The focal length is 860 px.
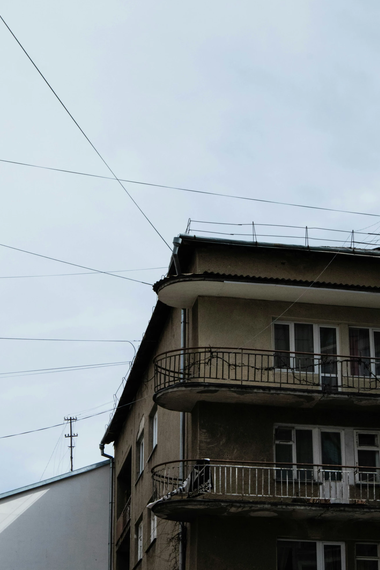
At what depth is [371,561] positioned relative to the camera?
2025 centimetres

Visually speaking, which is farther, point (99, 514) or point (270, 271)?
point (99, 514)

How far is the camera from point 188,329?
2197 centimetres

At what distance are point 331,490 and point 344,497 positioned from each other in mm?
366

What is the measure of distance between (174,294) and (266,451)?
441 centimetres

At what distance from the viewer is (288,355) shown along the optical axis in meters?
21.4

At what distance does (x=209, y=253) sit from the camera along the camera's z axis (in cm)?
2178

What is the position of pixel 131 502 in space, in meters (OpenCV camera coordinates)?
(-1.95, 7.30, 28.82)

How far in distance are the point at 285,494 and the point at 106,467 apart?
15635 millimetres

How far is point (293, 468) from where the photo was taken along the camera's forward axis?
20.4 meters

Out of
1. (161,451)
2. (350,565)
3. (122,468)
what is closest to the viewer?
(350,565)

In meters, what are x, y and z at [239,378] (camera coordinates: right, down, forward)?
(1.20, 2.23, 20.61)

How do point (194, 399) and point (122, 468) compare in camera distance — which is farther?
point (122, 468)

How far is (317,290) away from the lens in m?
21.3

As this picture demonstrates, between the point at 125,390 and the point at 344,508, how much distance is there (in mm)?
12121

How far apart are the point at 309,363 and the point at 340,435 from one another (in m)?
1.92

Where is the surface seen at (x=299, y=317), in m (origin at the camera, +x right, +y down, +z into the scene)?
(2.76, 0.83, 21.81)

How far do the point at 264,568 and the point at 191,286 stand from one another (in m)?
6.75

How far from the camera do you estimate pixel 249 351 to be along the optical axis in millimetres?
20840

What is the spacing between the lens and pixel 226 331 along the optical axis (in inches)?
834

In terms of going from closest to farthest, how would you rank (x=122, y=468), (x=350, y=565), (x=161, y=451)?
(x=350, y=565), (x=161, y=451), (x=122, y=468)

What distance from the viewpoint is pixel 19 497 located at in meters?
32.1
